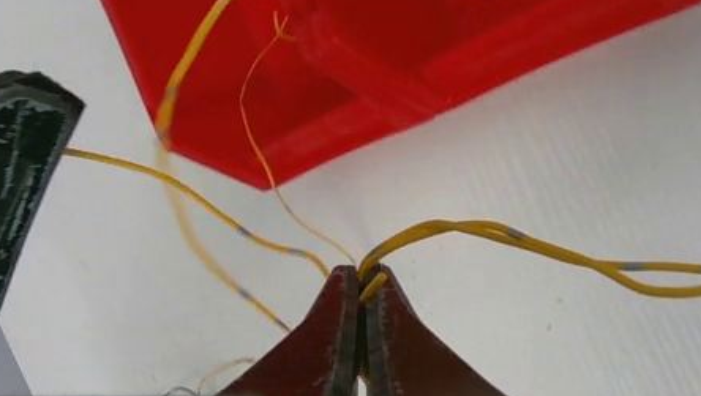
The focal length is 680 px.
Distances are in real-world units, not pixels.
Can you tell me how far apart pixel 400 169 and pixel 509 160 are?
63 mm

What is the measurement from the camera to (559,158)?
298mm

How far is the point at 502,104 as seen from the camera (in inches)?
12.11

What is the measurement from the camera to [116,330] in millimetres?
595

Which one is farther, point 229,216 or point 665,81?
point 229,216

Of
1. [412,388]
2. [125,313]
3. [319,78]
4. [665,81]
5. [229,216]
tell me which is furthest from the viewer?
[125,313]

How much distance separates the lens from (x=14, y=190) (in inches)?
5.45

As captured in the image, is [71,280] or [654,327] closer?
[654,327]

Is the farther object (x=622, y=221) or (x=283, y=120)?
(x=283, y=120)

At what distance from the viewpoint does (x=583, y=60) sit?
10.98 inches

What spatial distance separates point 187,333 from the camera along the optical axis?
526 mm

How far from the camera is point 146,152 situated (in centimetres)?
49.0

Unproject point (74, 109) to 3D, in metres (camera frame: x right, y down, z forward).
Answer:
(-0.058, -0.019, 0.143)

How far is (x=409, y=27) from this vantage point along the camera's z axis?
0.292 meters

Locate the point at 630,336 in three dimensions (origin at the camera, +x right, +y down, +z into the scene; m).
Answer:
(0.125, 0.062, 0.301)

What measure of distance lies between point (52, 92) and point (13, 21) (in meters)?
0.484

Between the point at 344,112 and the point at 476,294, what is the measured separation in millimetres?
118

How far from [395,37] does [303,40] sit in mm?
42

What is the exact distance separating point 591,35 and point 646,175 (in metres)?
0.068

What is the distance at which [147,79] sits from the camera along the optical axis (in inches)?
13.31

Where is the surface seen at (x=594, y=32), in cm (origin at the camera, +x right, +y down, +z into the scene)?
(8.8, -6.1, 24.4)

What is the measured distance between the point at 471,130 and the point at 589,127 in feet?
0.187

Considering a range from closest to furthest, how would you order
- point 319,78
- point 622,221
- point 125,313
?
point 622,221
point 319,78
point 125,313
